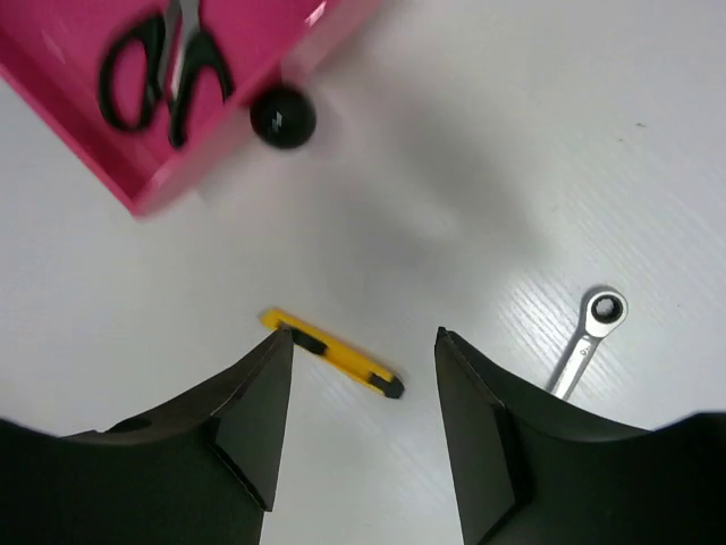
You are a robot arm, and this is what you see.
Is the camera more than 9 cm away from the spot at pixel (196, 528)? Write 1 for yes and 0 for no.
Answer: 0
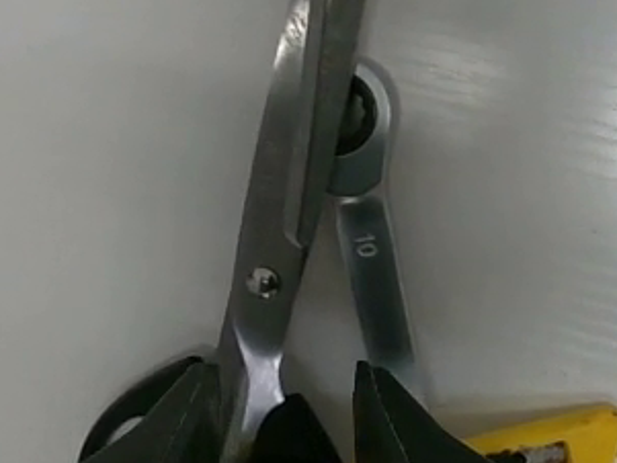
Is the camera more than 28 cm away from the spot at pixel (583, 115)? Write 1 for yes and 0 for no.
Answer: 0
